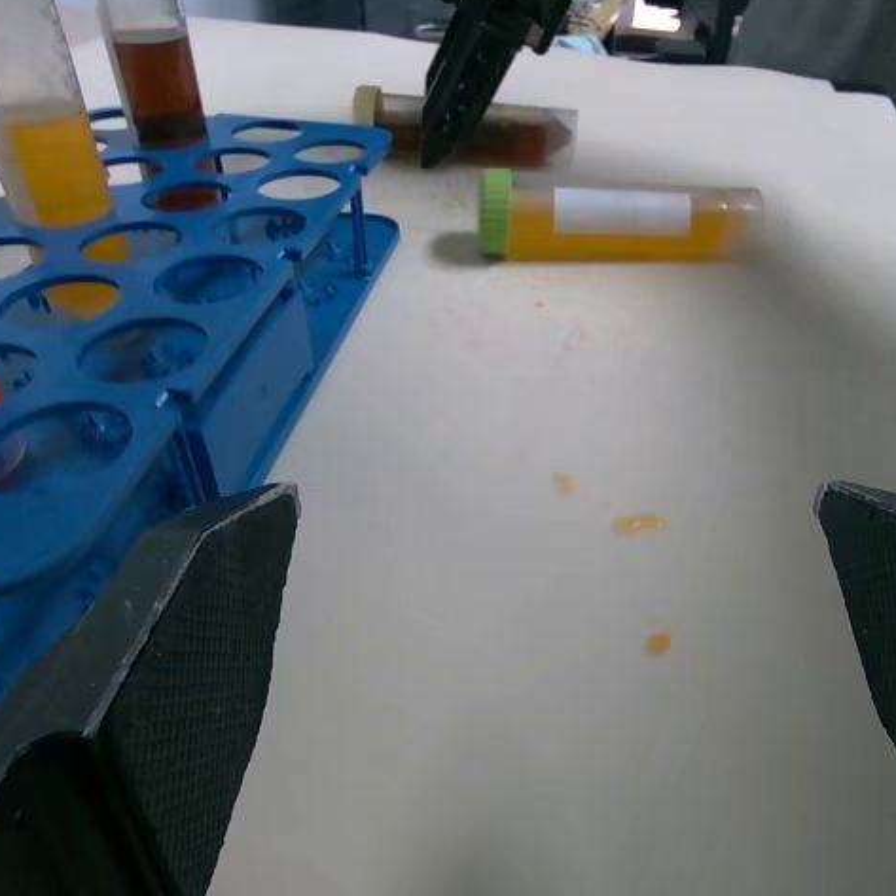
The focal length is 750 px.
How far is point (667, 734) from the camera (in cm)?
15.0
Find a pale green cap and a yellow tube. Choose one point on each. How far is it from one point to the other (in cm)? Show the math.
Pale green cap: pixel (495, 180), depth ≈ 30.2 cm
Yellow tube: pixel (550, 222), depth ≈ 30.7 cm
Gap across the image ≈ 2.7 cm
Depth gap = 30.7 - 30.2 = 0.5 cm
Distance = √(gap across the image² + depth gap²) = √(2.7² + 0.5²) = 2.7 cm
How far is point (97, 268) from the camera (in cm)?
20.7
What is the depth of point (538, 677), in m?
0.16
